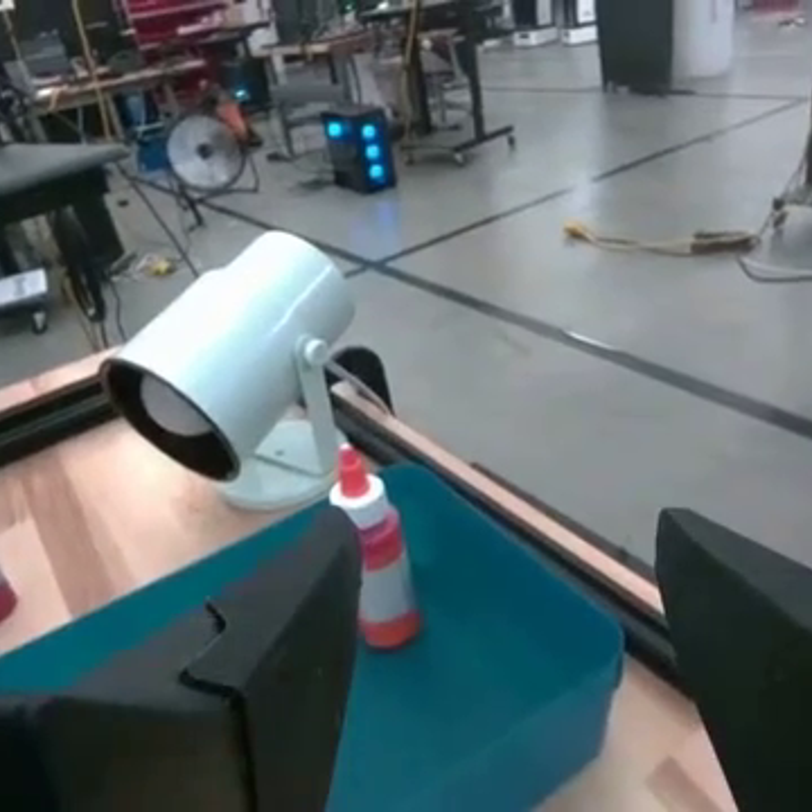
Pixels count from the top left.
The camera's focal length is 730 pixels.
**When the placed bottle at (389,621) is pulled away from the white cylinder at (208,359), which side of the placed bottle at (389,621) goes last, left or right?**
left

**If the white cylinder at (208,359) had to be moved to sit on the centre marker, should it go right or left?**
right

